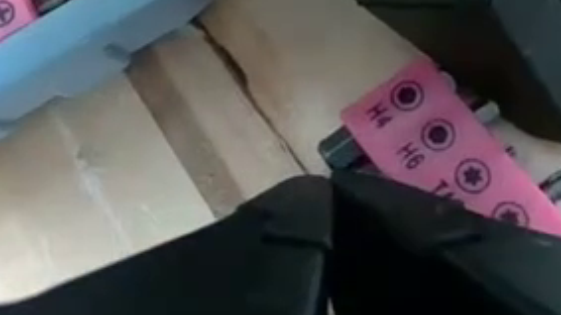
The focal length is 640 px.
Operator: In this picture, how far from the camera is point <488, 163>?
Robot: It's 4.6in away.
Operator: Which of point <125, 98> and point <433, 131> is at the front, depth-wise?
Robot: That would be point <433, 131>.
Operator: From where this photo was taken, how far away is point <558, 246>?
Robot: Maybe 2.6in.
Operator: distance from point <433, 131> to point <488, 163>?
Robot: Close to 0.4in.
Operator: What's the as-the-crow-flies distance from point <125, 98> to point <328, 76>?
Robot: Close to 1.8in.
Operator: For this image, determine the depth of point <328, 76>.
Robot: Its depth is about 5.0in.
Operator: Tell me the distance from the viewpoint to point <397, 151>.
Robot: Its depth is about 4.7in.
